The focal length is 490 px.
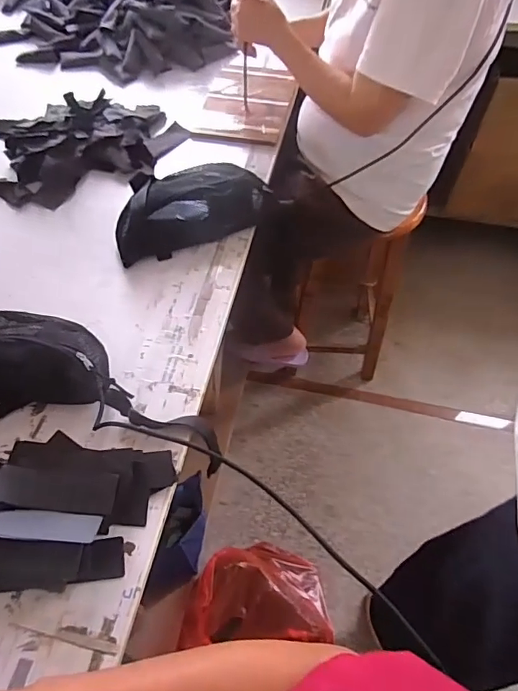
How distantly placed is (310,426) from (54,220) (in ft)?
3.06

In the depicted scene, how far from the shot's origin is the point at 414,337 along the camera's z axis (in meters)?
1.57

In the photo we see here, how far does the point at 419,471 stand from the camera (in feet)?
4.53

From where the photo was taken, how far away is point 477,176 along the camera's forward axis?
1638mm

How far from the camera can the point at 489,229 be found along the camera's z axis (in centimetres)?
140.1

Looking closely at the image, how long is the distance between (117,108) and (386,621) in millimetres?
1278

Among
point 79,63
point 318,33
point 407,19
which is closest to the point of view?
point 407,19

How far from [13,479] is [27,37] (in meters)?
1.21

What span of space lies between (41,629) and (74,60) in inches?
47.84

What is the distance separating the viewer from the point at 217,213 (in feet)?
2.72

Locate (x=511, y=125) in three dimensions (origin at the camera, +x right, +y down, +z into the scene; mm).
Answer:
(715, -624, 1506)

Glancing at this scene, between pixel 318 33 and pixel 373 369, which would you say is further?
pixel 373 369

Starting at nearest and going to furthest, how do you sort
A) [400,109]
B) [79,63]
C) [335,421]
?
[400,109] < [79,63] < [335,421]

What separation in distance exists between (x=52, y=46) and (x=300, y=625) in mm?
1492

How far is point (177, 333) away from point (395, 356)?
1.03 meters

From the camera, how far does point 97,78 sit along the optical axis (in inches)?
45.51

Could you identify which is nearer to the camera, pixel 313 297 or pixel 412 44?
pixel 412 44

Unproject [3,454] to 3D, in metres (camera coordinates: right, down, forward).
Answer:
(-0.337, 0.145, 0.608)

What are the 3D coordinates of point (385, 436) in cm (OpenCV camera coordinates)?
(36.3, 26.9, 145.0)

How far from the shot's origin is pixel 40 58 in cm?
120.3

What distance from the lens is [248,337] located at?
1.27 meters

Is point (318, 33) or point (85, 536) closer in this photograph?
point (85, 536)

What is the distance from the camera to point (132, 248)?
2.675 ft
